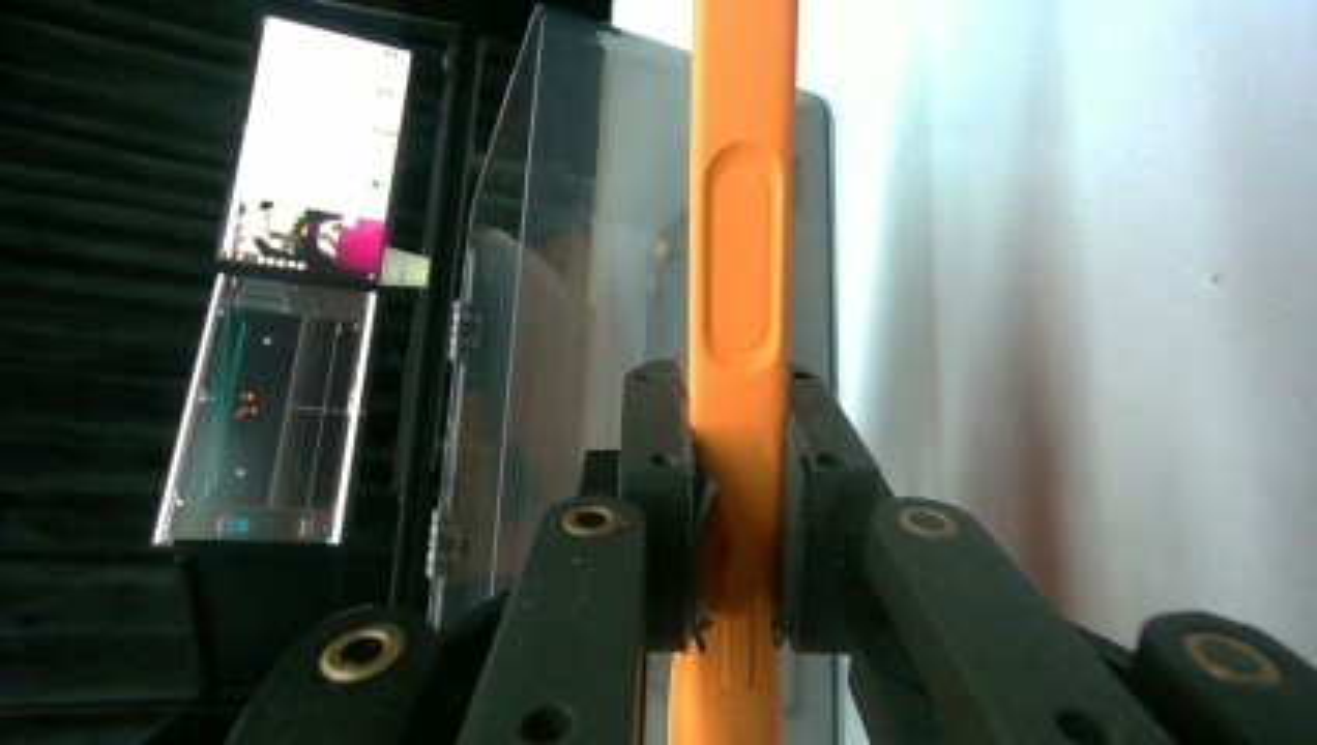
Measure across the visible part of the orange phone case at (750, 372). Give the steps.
Real size ≈ 1.2 cm
Edge pixels: (691, 371), (785, 373)
Size in pixels = √((785 − 691)² + (373 − 371)²) = 94 px
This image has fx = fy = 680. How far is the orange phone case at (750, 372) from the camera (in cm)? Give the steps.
Distance from the camera = focal length × real size / size in pixels = 680 × 1.2 / 94 = 8.7 cm
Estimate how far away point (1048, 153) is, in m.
0.148
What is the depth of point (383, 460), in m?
1.627
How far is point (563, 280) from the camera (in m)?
0.176
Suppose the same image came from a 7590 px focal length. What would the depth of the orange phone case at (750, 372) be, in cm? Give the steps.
Distance from the camera = focal length × real size / size in pixels = 7590 × 1.2 / 94 = 96.9 cm
